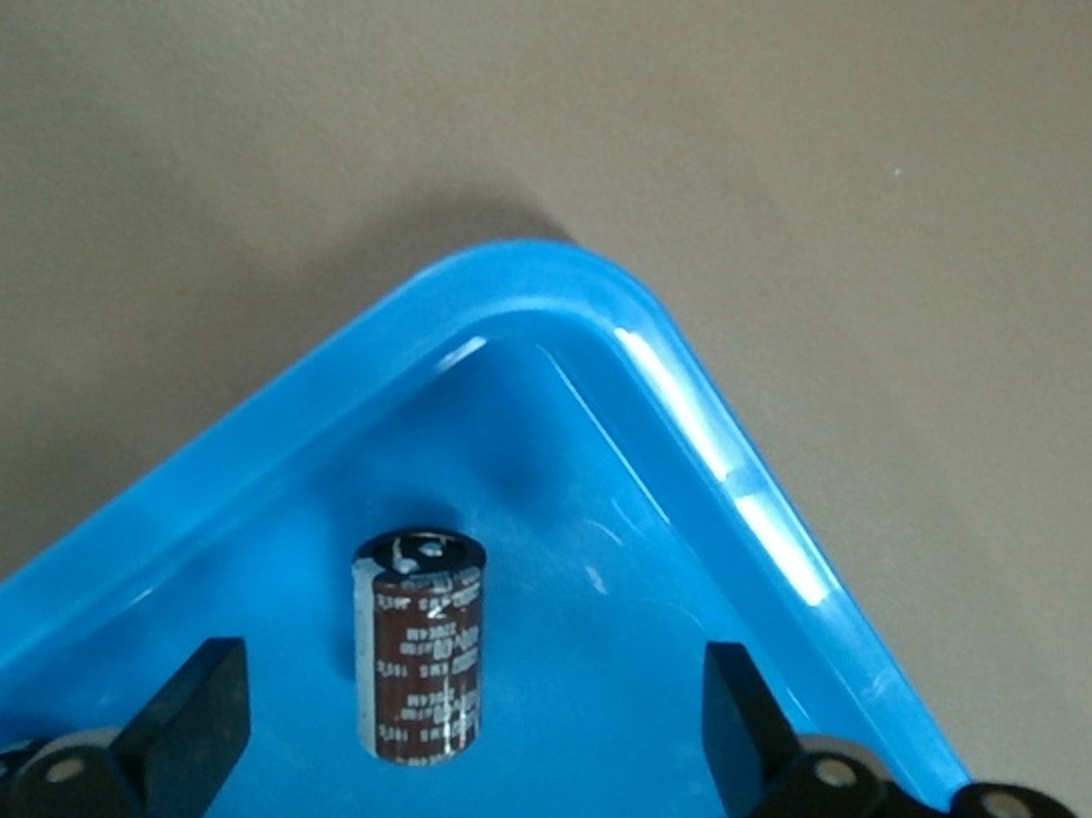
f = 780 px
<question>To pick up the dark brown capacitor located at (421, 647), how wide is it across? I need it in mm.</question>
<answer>Best guess: 28 millimeters.</answer>
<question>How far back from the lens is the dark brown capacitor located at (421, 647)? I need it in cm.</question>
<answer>Somewhere near 16.7 centimeters.</answer>
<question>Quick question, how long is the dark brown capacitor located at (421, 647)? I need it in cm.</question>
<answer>Estimated 5.2 centimeters.</answer>
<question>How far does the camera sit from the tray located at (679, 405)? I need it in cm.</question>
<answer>Somewhere near 16.2 centimeters.</answer>
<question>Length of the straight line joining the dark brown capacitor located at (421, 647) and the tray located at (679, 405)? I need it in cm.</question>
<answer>I'd say 7.6 centimeters.</answer>
